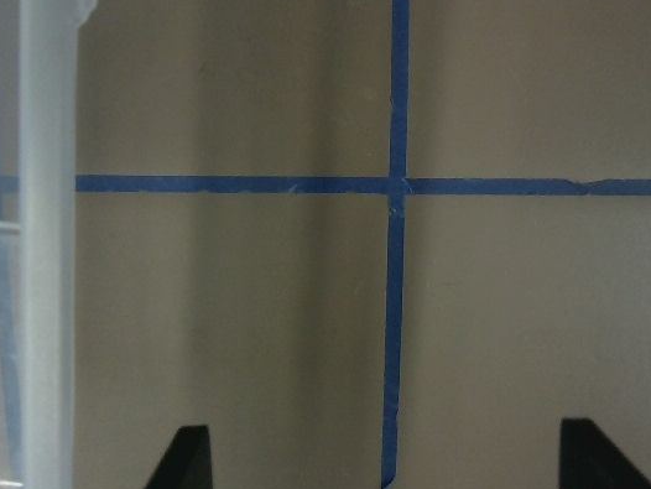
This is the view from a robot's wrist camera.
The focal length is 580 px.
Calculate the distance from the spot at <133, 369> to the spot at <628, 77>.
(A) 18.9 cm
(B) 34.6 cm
(B)

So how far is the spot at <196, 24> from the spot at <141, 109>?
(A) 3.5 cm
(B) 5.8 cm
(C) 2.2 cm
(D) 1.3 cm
(B)

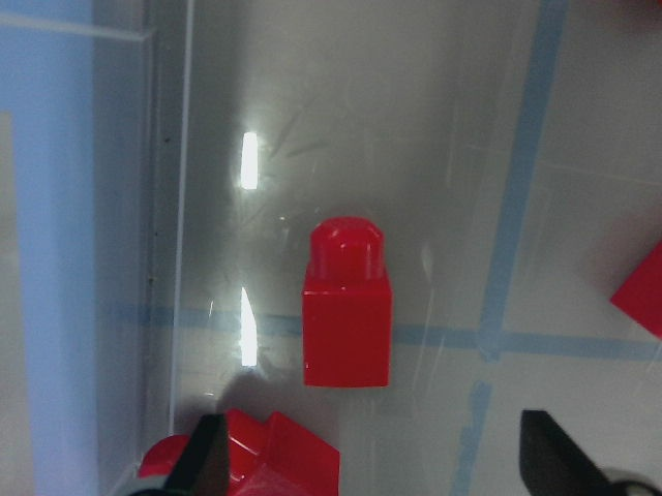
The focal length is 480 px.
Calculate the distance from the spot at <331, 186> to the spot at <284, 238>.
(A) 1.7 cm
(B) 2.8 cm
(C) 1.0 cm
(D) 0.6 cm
(B)

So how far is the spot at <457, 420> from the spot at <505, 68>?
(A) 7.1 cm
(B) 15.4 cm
(B)

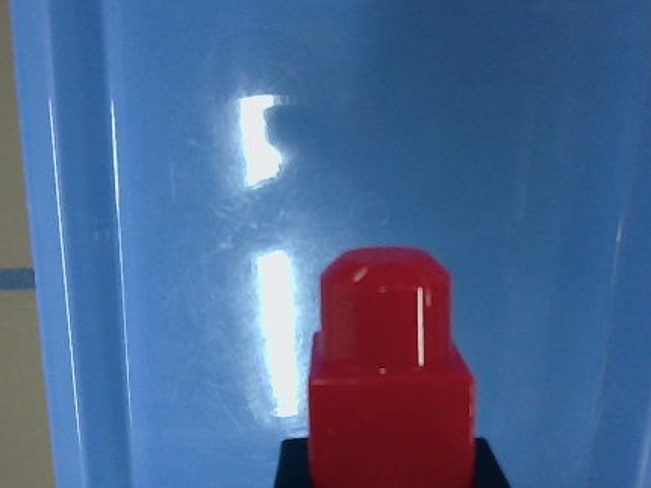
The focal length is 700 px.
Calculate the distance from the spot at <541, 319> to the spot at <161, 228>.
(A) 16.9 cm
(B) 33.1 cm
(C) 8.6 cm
(A)

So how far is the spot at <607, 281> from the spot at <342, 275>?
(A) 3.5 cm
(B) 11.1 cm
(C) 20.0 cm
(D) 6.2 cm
(C)

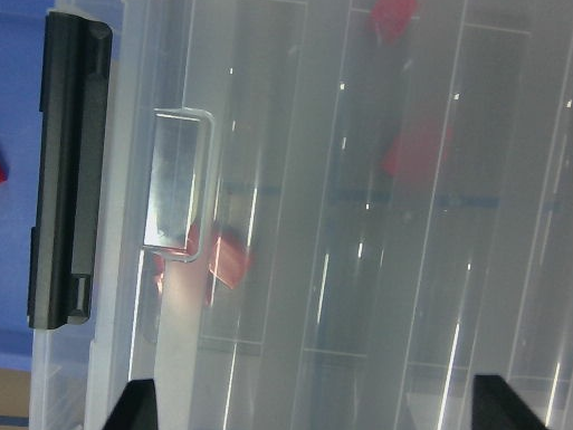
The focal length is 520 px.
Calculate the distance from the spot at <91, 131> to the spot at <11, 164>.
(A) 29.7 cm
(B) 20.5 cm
(B)

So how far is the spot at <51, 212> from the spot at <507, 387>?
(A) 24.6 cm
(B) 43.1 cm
(A)

